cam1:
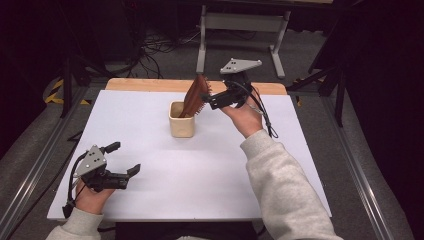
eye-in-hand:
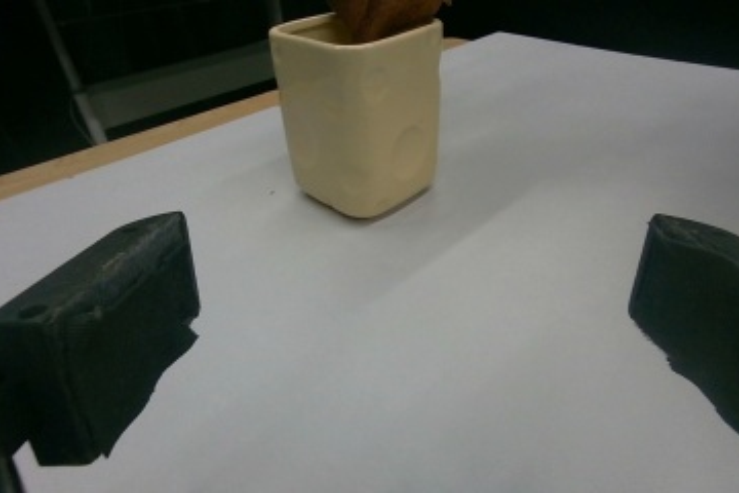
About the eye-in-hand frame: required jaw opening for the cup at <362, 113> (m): 0.098
